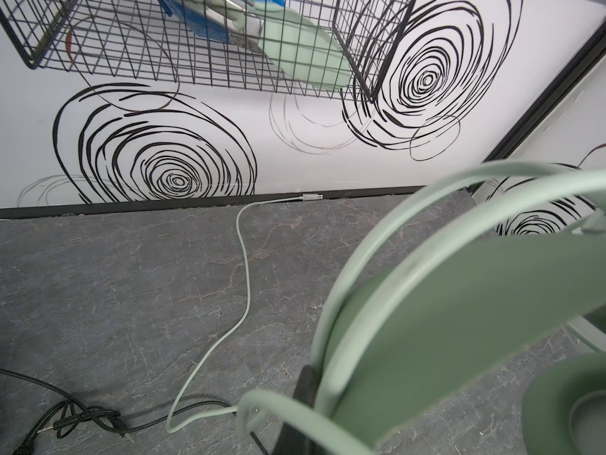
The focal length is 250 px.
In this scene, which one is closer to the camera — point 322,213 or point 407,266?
point 407,266

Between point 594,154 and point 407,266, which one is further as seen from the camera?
point 594,154

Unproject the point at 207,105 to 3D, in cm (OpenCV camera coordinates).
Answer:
(-15.3, -18.4, 43.0)

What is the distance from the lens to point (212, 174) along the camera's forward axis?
1.734 ft

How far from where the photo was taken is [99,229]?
0.46 metres

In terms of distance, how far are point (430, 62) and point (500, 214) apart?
49.0 centimetres

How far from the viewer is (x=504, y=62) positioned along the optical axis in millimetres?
450

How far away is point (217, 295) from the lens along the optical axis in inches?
16.74

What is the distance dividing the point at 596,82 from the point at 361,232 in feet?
1.74

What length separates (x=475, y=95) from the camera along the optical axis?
0.49 meters

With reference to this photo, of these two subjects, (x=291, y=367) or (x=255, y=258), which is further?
(x=255, y=258)

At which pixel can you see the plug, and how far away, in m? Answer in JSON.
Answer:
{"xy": [311, 196], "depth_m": 0.587}

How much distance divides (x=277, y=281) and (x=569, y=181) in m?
0.42

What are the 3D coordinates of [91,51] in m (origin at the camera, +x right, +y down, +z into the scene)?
(-0.265, -0.208, 0.347)

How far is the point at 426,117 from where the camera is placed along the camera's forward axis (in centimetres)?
51.9

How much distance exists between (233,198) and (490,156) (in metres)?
0.66

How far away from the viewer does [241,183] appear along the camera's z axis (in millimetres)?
559

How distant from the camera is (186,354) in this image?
0.37m
